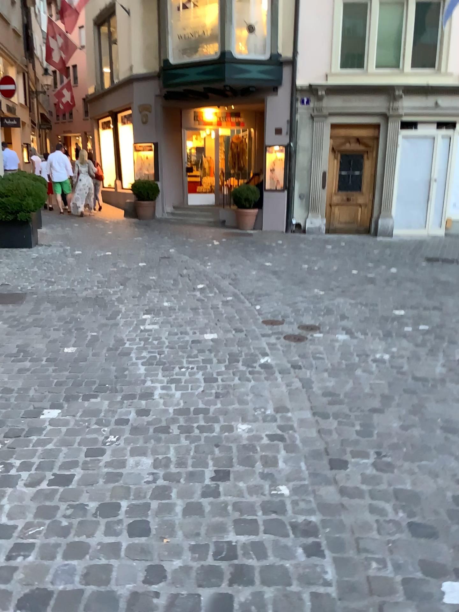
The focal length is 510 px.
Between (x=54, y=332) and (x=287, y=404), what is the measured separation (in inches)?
84.0

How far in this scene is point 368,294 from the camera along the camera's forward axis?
196 inches

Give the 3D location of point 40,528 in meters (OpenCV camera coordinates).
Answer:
(-0.69, 0.84, 1.87)

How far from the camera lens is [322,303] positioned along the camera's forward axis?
4789 millimetres

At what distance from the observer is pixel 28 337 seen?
397 centimetres

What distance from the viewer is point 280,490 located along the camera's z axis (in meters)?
2.12

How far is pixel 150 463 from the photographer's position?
2287 mm

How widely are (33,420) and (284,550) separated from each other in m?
1.53

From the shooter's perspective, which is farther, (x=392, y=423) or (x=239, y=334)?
(x=239, y=334)

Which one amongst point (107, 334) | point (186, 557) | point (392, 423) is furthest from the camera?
point (107, 334)

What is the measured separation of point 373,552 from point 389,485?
447 mm

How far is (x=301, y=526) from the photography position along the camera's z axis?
6.26 feet

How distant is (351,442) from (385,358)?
122cm

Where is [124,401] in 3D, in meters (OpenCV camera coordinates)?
(-0.60, 0.59, 2.92)

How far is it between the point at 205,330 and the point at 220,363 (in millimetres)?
773

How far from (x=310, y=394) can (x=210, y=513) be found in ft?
4.15

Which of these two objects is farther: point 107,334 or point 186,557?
point 107,334

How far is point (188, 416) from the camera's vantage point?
276cm

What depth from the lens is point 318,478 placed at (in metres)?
2.21

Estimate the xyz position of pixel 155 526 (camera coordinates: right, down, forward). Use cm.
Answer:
(-27, 85, 189)

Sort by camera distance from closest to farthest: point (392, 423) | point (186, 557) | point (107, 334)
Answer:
point (186, 557) → point (392, 423) → point (107, 334)

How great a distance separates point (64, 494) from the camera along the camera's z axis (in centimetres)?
206
